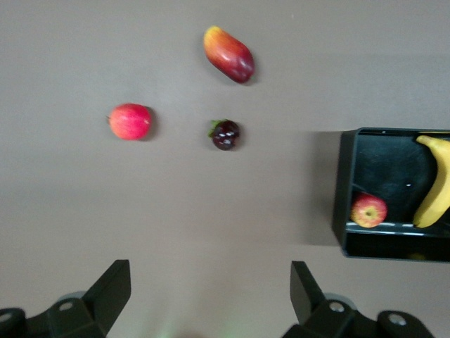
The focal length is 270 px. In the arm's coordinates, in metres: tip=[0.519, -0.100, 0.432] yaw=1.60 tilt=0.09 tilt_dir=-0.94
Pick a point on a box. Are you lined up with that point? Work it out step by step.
Box: pixel (341, 182)
Spot straight below the gripper: (237, 172)
Offset right in the picture ~ 0.207 m
Offset up in the picture ~ -0.017 m
Picture right, in the arm's axes = (cos(yaw), sin(yaw)) = (cos(1.60), sin(1.60)) = (-0.029, 1.000)
Picture up, in the arm's axes = (-sin(yaw), cos(yaw)) = (-1.000, -0.029)
Move = offset right * picture right + offset up * picture up = 0.207 * (-0.029, 1.000) + (-0.017) * (-1.000, -0.029) = (0.011, 0.207) m
Goal = tip + move = (0.519, -0.100) + (0.011, 0.207) = (0.530, 0.107) m
Distance to move = sqrt(0.011**2 + 0.207**2) = 0.207 m
Lined up (within 0.02 m)? 0.207 >= 0.02, so no
